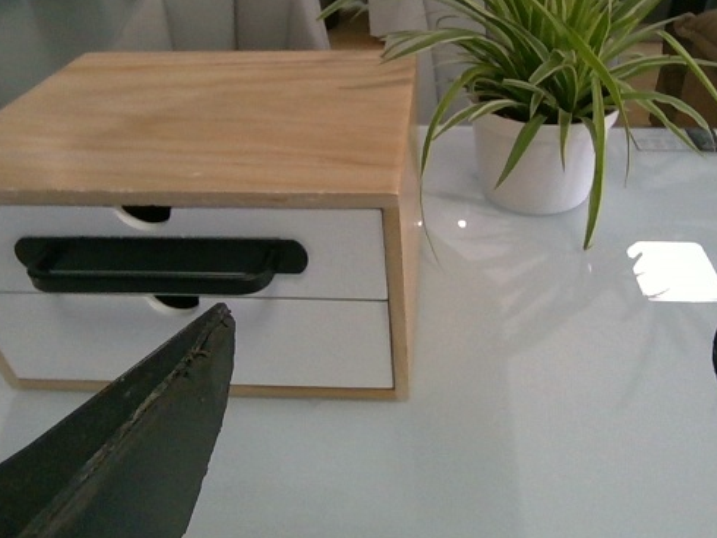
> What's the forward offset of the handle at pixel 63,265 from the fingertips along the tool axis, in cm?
23.8 cm.
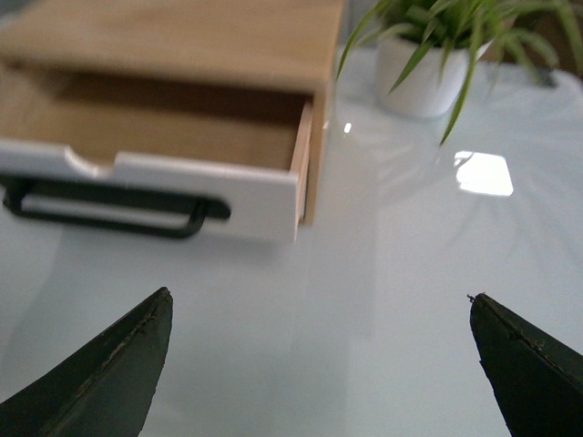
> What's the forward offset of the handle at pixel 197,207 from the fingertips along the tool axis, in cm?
17.1 cm.
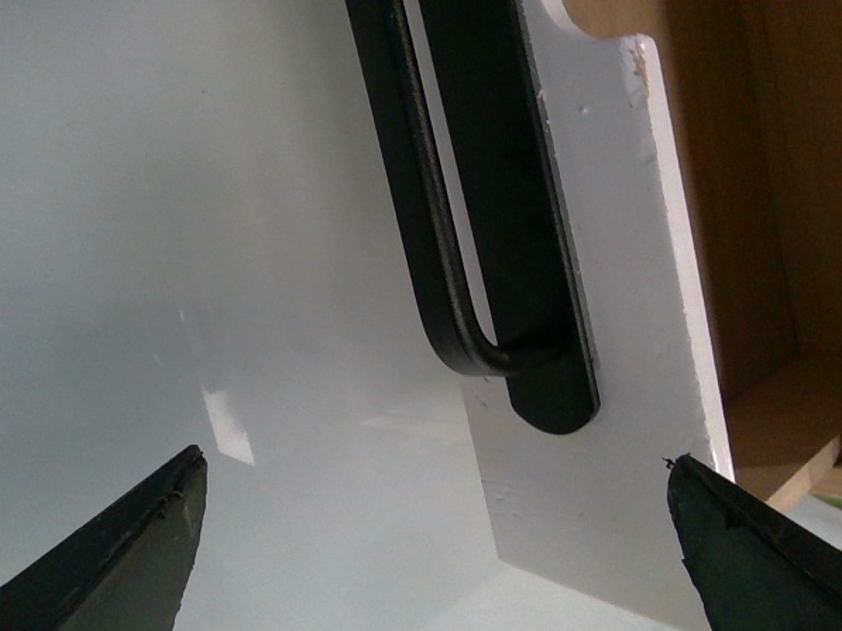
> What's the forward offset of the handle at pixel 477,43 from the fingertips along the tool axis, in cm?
7.4 cm.
